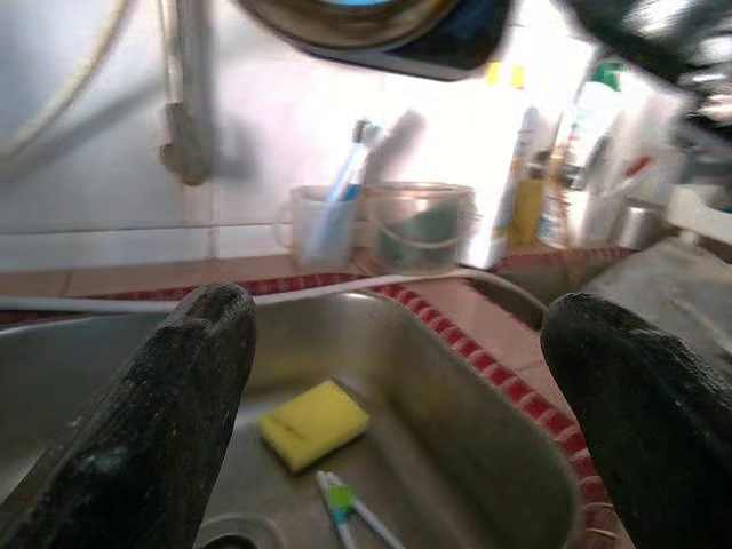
distance from point column 636, row 177 to point column 36, row 56 (centimetres)? Answer in JSON. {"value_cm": 72.6}
Give me the direct distance from point column 206, row 496 to point column 224, row 213. Use centimetres. Answer in JSON. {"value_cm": 42.7}
Give the depth of point column 224, row 213 relative to the camera. Use centimetres. Answer in JSON. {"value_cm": 47.4}
Which object, point column 206, row 496 or point column 355, row 488, has more distance to the camera? Answer in JSON. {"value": "point column 355, row 488"}
depth of point column 36, row 56
Use centimetres. Answer in JSON. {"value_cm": 35.5}
Which is closer to where the photo was taken from, point column 394, row 337 or point column 636, row 177? Answer in JSON. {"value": "point column 394, row 337"}
i need the depth for point column 252, row 284
Use centimetres. Answer in JSON. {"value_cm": 44.3}
